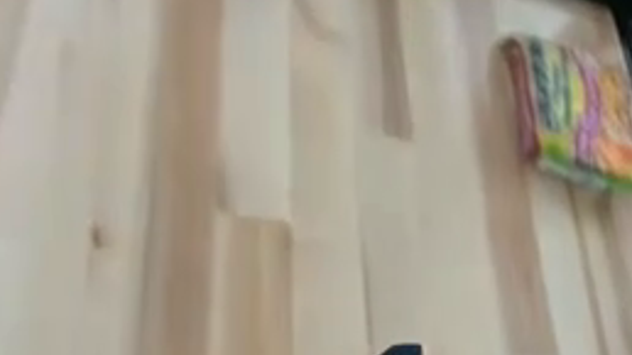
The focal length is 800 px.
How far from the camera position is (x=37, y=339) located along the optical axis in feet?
1.280

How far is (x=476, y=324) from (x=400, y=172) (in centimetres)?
11.4

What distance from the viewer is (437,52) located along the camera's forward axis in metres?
0.608

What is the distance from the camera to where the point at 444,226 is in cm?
51.5

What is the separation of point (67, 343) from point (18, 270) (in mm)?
43

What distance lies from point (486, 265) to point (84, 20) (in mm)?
284

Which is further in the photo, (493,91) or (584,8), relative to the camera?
(584,8)

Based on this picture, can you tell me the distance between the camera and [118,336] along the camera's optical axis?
1.323ft

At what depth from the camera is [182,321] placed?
418 mm

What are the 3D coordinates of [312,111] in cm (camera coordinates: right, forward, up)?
(0.0, 53.1, 4.2)

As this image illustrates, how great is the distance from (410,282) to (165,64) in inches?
7.74

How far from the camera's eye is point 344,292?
1.512 feet

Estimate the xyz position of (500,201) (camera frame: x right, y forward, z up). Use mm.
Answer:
(131, 547, -17)

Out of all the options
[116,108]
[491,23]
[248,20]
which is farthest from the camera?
[491,23]

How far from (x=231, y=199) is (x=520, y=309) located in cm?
19.5

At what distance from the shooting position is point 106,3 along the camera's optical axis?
1.699ft

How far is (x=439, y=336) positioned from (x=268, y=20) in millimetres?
244

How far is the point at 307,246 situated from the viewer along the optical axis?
470 mm

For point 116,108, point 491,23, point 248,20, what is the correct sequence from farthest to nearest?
point 491,23 > point 248,20 > point 116,108

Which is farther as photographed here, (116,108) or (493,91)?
(493,91)

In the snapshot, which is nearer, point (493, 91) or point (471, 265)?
point (471, 265)

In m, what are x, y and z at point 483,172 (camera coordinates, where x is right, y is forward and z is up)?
(0.120, 0.557, 0.004)

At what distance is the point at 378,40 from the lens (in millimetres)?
593
